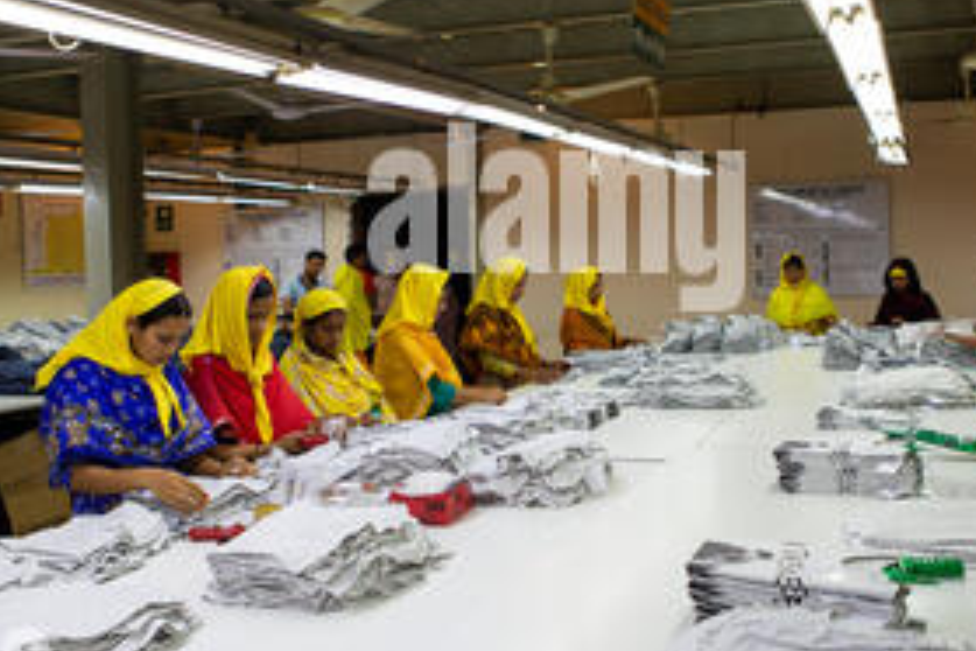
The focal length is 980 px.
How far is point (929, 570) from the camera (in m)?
2.15
